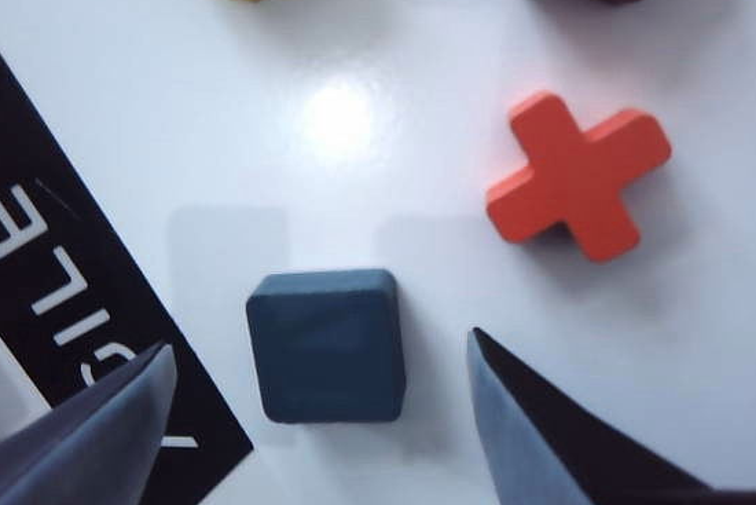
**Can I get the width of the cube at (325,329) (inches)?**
1.3

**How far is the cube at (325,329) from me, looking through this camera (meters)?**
0.134

